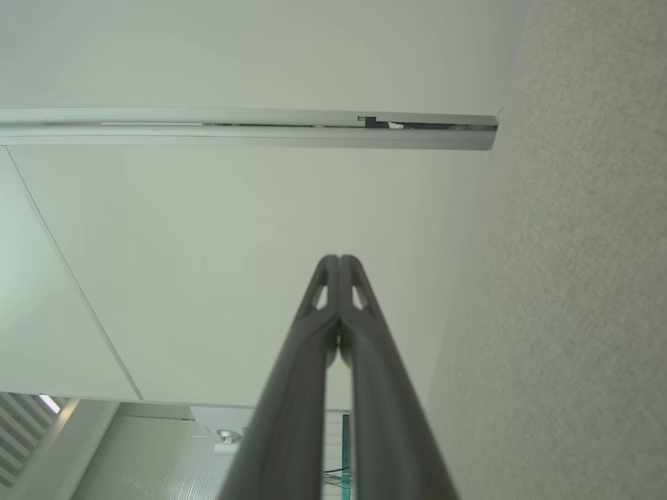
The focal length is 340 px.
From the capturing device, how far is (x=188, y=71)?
0.613 metres

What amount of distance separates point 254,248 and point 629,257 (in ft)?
2.445

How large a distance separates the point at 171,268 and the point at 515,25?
895 millimetres

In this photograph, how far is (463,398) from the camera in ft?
1.358

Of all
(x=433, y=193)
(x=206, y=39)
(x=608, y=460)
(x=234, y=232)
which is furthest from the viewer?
(x=234, y=232)

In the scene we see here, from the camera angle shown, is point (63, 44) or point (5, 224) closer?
point (63, 44)

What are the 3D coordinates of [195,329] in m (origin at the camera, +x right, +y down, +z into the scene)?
(-0.409, 0.232, 1.009)

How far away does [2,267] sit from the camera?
0.914 m

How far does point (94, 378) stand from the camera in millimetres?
1151

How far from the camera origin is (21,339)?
1058 mm

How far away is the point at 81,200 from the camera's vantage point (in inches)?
30.83

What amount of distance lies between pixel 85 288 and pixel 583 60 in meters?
1.120

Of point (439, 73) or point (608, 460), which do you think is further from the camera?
point (439, 73)

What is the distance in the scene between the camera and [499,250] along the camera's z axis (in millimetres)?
317

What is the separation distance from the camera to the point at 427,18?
1.756 feet

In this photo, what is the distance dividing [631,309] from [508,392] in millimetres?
160

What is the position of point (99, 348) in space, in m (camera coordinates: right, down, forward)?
(-0.734, 0.308, 1.063)

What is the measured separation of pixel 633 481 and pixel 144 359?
1213mm

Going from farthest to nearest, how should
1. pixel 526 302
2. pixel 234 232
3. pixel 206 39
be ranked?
1. pixel 234 232
2. pixel 206 39
3. pixel 526 302

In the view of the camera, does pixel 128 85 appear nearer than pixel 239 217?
Yes

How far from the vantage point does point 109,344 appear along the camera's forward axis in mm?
1062

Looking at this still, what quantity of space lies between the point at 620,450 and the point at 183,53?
0.751 m

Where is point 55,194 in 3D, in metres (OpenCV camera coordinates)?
(-0.643, -0.130, 0.778)
